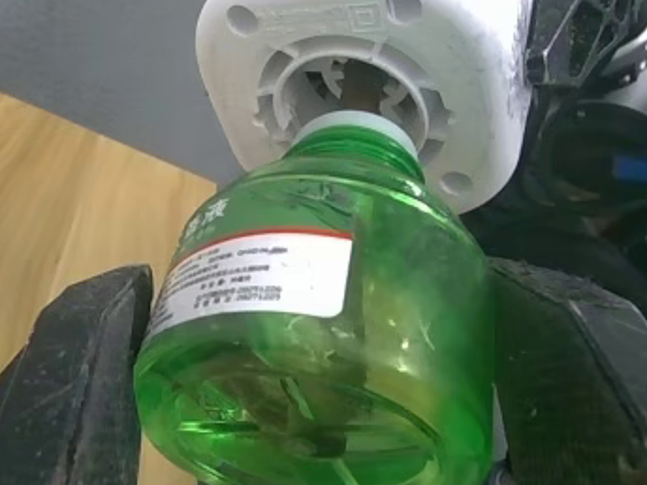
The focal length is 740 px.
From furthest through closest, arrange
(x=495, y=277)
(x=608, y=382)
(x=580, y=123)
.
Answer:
1. (x=580, y=123)
2. (x=495, y=277)
3. (x=608, y=382)

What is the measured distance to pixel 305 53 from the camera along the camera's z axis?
11.6cm

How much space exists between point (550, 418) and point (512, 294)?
0.016 metres

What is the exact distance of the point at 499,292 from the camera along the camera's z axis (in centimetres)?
9.4

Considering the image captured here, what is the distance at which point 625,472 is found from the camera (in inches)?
2.56

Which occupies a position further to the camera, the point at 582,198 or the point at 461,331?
the point at 582,198

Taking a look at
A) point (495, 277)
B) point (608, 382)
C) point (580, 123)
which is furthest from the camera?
point (580, 123)

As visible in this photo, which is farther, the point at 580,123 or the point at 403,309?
the point at 580,123

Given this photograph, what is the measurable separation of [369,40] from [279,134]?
0.026m

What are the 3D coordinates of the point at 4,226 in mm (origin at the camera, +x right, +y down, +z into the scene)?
(-196, -10, 441)

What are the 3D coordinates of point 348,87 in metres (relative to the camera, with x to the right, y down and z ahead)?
(0.004, -0.025, 0.119)

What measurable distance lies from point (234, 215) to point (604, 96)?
27.7 cm

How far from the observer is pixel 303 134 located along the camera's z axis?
0.096 m

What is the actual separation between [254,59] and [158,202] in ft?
1.416

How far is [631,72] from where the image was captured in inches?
12.64

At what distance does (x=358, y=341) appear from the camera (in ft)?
0.251

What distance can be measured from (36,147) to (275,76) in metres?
0.441

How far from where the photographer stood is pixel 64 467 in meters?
0.060

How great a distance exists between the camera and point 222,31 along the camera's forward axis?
4.63 inches

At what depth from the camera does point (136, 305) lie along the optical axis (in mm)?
87

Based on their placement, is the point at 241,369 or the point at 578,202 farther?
the point at 578,202

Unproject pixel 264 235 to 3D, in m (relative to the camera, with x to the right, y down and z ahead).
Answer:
(-0.007, -0.001, 0.085)
